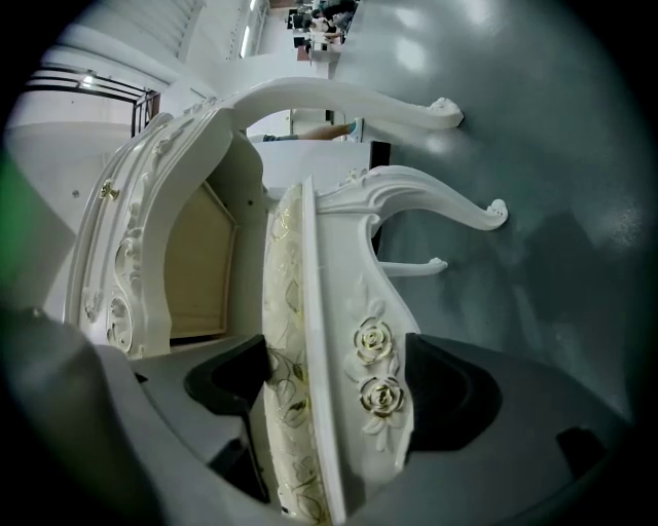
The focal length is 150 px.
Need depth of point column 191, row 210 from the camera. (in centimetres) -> 26 cm
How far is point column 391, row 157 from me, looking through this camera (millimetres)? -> 595 mm
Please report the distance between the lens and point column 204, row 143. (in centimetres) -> 12 cm
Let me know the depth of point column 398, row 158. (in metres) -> 0.52 m
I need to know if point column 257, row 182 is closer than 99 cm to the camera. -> yep
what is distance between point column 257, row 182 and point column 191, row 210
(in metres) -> 0.21 m
